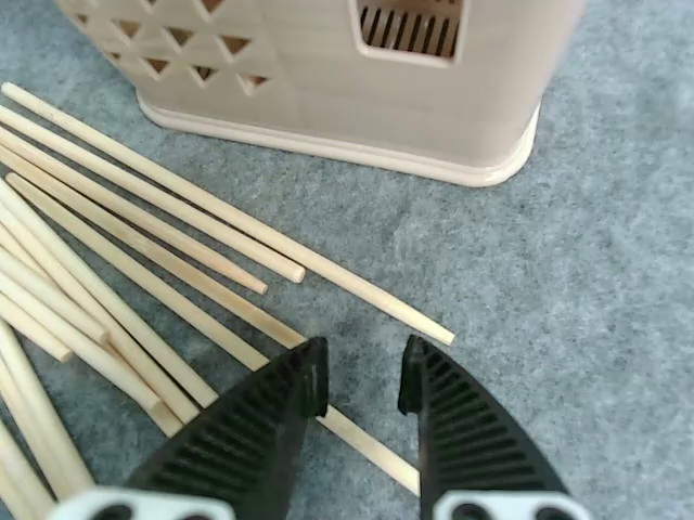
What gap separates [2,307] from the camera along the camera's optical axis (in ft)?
0.514

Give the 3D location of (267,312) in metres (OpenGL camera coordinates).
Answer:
(-0.030, -0.017, -0.157)

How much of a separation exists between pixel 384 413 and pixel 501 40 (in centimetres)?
10.3

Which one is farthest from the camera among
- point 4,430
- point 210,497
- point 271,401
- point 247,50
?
point 4,430

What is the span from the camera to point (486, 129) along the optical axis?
13.6 centimetres

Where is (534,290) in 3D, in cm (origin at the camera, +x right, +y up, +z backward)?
(5.4, -0.9, -15.1)

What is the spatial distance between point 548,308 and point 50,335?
15.4 cm

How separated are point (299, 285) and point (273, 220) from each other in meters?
0.025

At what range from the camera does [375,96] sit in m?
0.133

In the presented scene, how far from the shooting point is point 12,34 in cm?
19.7

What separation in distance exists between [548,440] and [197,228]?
12.7 centimetres

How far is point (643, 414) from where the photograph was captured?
13.8 cm

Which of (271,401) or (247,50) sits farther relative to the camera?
(247,50)

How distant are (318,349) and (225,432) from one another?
35mm

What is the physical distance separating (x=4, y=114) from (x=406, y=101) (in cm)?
15.3

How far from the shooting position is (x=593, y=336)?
0.146 meters

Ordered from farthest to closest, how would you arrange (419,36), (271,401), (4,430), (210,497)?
(419,36)
(4,430)
(271,401)
(210,497)

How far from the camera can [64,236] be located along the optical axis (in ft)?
0.555

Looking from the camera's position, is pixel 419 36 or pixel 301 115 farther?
pixel 419 36

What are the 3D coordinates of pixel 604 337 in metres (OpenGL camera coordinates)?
(0.072, -0.023, -0.145)

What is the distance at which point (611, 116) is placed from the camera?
16.6cm

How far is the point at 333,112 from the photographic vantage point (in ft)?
0.479
